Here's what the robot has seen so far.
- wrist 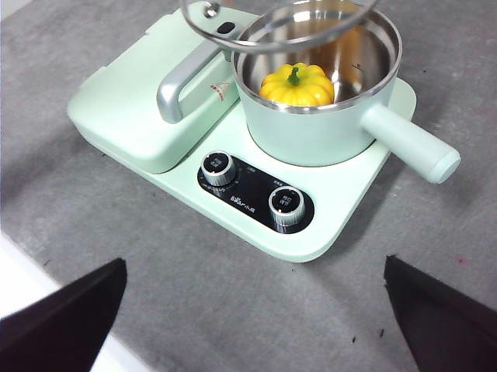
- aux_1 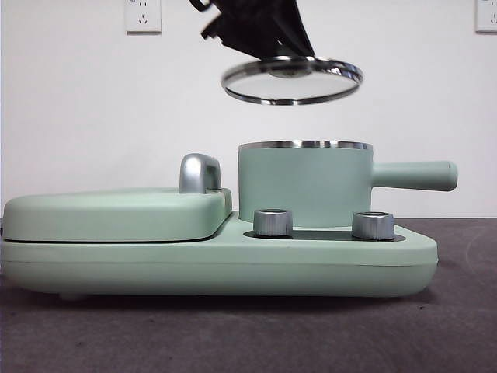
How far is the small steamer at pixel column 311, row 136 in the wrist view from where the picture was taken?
32 cm
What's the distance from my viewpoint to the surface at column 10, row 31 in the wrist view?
70 cm
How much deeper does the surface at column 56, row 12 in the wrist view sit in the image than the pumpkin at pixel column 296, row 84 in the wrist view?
36 cm
